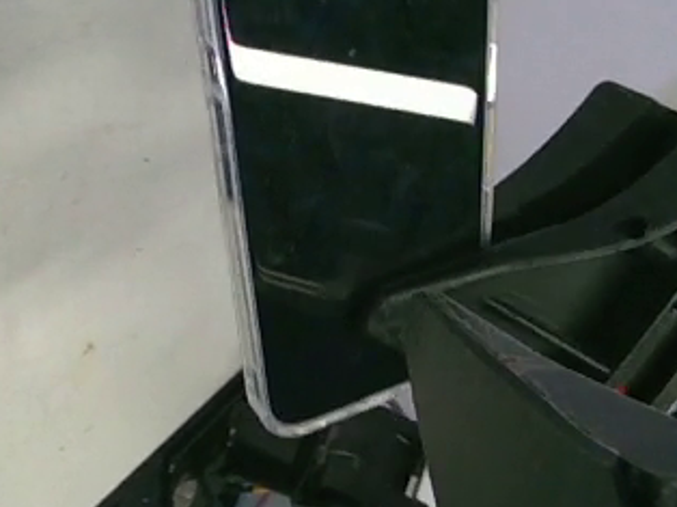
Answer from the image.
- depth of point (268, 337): 21.9 centimetres
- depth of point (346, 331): 23.0 centimetres
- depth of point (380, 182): 21.2 centimetres
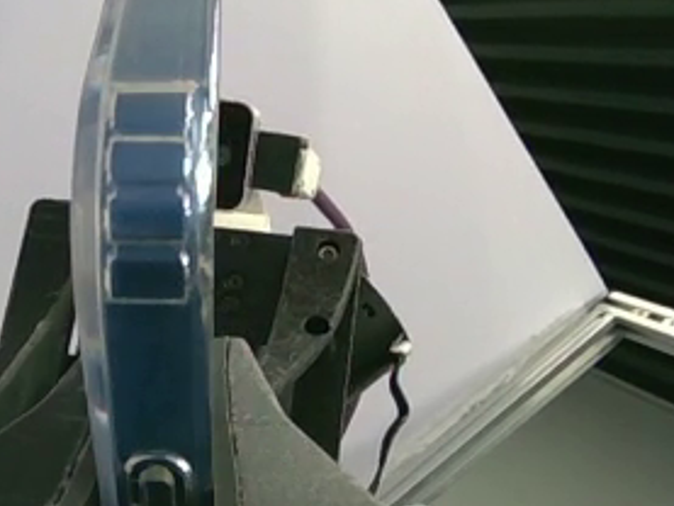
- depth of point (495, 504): 352.0 centimetres
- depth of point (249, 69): 84.1 centimetres
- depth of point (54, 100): 76.5 centimetres
